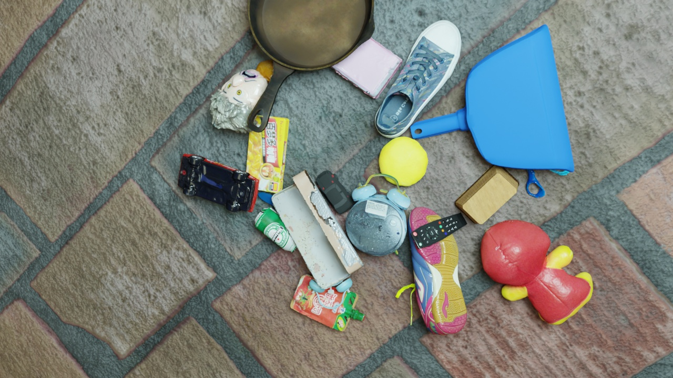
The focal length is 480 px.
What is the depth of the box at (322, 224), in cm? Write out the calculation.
Opposite edges: (287, 187), (343, 282)
Physical size ≈ 21.2 cm
Apparent size = √((343 - 287)² + (282 - 187)²) = 110 px
Distance from the camera = focal length · physical size / apparent size = 480 · 21.2 / 110 = 92.5 cm
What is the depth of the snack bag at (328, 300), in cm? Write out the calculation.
Opposite edges: (295, 291), (364, 318)
Physical size ≈ 15.4 cm
Apparent size = √((364 - 295)² + (318 - 291)²) = 74 px
Distance from the camera = focal length · physical size / apparent size = 480 · 15.4 / 74 = 99.9 cm
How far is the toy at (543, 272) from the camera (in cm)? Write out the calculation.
Opposite edges: (483, 235), (585, 304)
Physical size ≈ 22.4 cm
Apparent size = √((585 - 483)² + (304 - 235)²) = 123 px
Distance from the camera = focal length · physical size / apparent size = 480 · 22.4 / 123 = 87.4 cm
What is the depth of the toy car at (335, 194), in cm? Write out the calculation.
Opposite edges: (321, 172), (349, 209)
Physical size ≈ 9.3 cm
Apparent size = √((349 - 321)² + (209 - 172)²) = 46 px
Distance from the camera = focal length · physical size / apparent size = 480 · 9.3 / 46 = 97.0 cm
